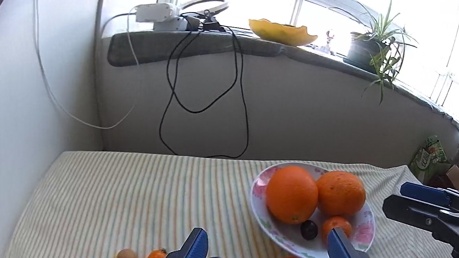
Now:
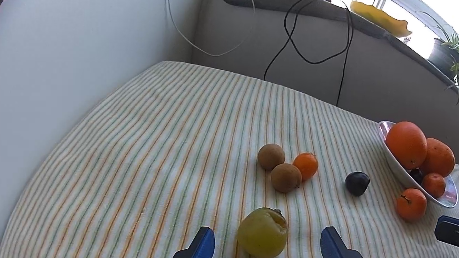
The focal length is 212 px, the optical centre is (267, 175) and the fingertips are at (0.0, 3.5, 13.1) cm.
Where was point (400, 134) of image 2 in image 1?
[278, 189]
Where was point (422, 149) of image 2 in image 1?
[305, 201]
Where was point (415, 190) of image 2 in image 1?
out of view
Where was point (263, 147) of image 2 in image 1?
[119, 252]
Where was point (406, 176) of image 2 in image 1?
[279, 245]
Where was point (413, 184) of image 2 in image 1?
[290, 251]
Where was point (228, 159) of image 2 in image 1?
out of view
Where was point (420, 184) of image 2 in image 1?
[310, 241]
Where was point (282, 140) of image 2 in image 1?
[146, 232]
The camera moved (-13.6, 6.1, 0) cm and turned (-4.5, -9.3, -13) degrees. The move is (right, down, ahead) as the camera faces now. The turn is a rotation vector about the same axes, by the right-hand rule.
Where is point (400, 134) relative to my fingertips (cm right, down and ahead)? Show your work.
Match in image 1: (278, 189)
Lens distortion: too large to triangulate
Depth by eye ≈ 24.6 cm
Right of the camera ≈ 18.3 cm
Down from the camera ≈ -5.7 cm
From the fingertips = (right, down, depth) − fingertips = (18.3, -5.7, 24.6) − (0.0, 3.5, 13.1) = (18.3, -9.2, 11.5) cm
Between the fingers? no
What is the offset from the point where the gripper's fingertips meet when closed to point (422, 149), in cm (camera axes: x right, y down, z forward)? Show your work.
Match in image 1: (305, 201)
Lens distortion: too large to triangulate
Depth by eye ≈ 23.2 cm
Right of the camera ≈ 21.2 cm
Down from the camera ≈ -3.6 cm
From the fingertips = (right, down, depth) − fingertips = (21.2, -3.6, 23.2) − (0.0, 3.5, 13.1) = (21.2, -7.1, 10.1) cm
Between the fingers? no
